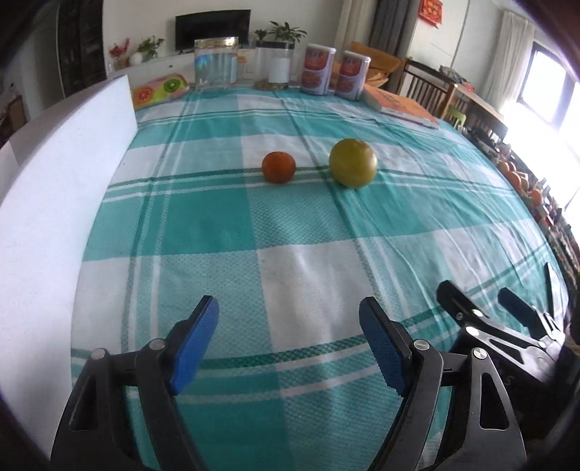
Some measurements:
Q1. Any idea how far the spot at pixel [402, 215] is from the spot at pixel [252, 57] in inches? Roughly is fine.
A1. about 17 inches

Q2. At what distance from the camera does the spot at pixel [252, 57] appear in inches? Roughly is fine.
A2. about 14 inches

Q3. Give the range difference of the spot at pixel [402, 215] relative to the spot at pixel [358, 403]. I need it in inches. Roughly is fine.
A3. about 4 inches

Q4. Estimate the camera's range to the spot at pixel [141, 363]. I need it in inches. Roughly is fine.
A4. about 2 inches

